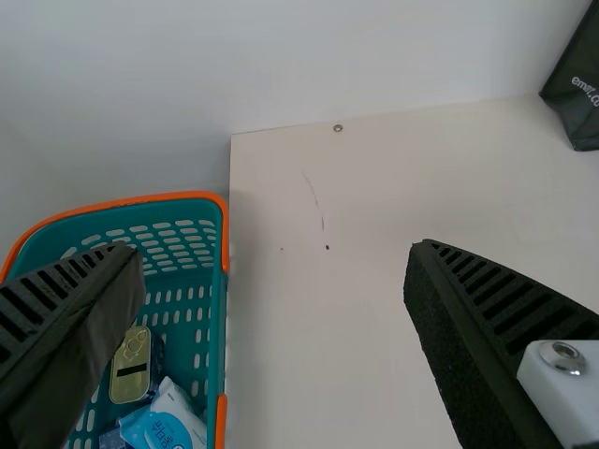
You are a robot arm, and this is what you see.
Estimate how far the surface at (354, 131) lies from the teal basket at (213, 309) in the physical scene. approx 34.0 cm
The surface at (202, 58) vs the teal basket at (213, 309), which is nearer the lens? That would be the teal basket at (213, 309).
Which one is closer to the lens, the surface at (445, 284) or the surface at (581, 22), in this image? The surface at (445, 284) is nearer the lens.
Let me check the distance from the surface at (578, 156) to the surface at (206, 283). That's roughly 58.0 cm.
